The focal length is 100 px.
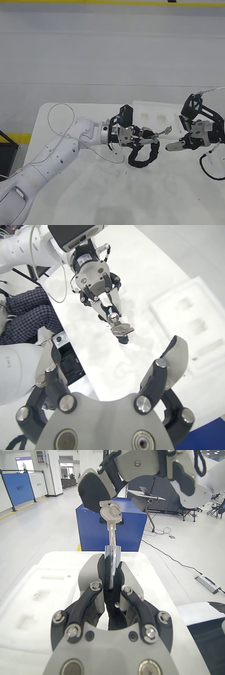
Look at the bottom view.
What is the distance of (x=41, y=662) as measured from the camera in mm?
225

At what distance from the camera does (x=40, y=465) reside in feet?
13.29

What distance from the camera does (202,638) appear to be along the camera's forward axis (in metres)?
0.55

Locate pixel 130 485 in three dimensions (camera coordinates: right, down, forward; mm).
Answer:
(635, -2694, 3500)

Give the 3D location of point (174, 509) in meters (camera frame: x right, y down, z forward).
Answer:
(2.510, -2.126, 4.010)

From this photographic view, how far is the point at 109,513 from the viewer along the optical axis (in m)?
0.13

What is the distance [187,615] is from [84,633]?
785 millimetres

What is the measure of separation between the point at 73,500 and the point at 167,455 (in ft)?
18.09

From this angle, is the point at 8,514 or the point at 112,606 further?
the point at 8,514

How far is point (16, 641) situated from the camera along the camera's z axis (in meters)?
0.23

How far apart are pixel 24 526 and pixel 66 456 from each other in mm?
5292

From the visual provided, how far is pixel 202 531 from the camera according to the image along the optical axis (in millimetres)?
2849

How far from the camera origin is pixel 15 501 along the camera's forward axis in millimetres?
3208

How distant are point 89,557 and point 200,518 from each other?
5455 mm

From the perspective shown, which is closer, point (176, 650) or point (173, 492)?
point (176, 650)

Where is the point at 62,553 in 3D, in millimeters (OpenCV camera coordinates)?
(-292, -54, 593)

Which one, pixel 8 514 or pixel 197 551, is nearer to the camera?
pixel 197 551

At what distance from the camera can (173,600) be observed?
1105 millimetres

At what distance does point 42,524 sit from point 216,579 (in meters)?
3.56

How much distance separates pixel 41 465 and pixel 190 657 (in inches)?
264.55

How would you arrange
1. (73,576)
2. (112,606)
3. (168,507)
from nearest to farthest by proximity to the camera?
1. (112,606)
2. (73,576)
3. (168,507)

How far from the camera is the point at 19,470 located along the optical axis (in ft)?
10.42

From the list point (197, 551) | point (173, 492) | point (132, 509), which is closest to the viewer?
point (132, 509)
